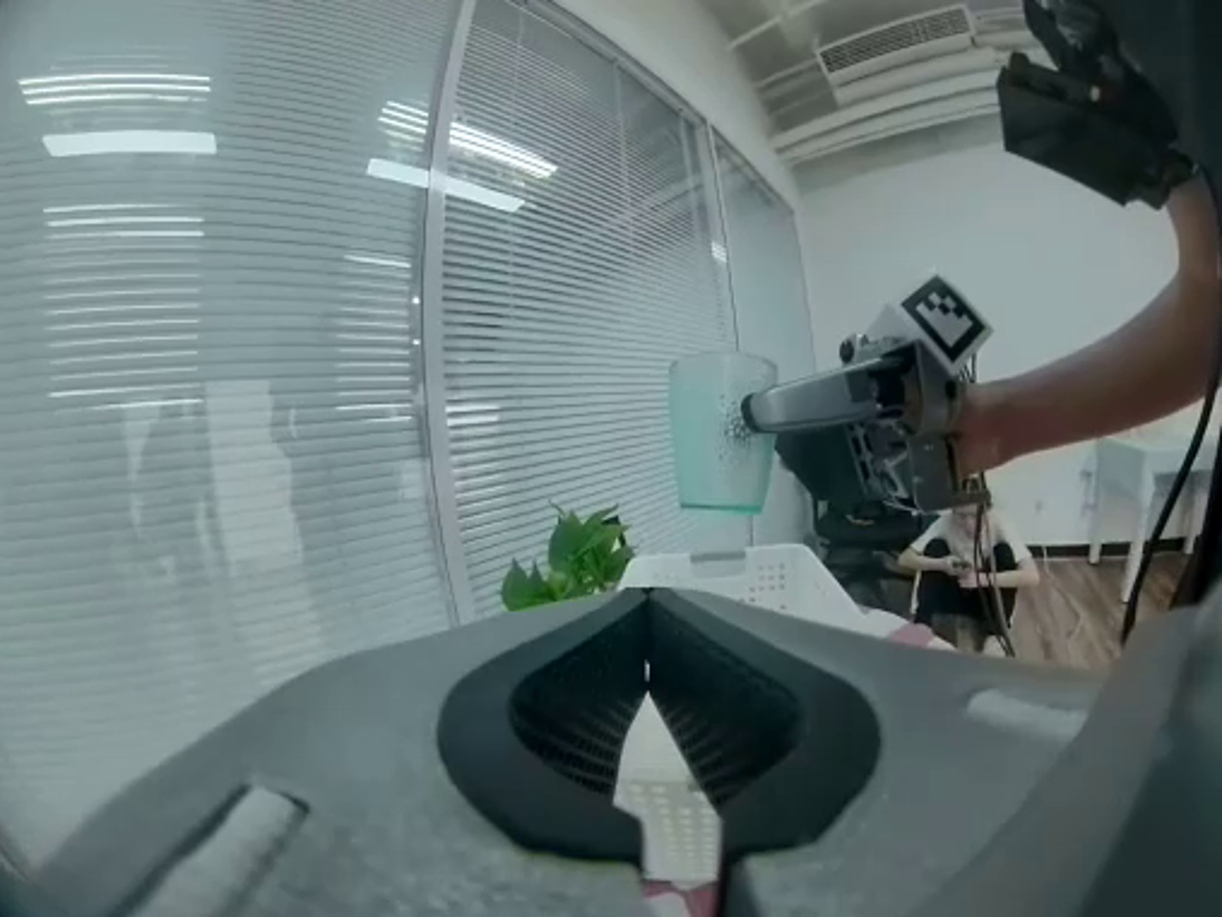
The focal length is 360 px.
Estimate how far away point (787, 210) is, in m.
2.143
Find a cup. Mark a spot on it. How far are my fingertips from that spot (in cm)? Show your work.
Where the fingertips would meet: at (675, 578), depth ≈ 11.0 cm
Cup: at (720, 458), depth ≈ 21.5 cm
Forward = object depth - fingertip depth = 21.5 - 11.0 = 10.5 cm
Right of the fingertips ≈ 3.4 cm
Down from the fingertips ≈ -2.5 cm
Straight-line distance = √(forward² + right² + down²) = √(10.5² + 3.4² + (-2.5)²) = 11.3 cm
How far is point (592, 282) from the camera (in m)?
0.862
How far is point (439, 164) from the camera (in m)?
0.552
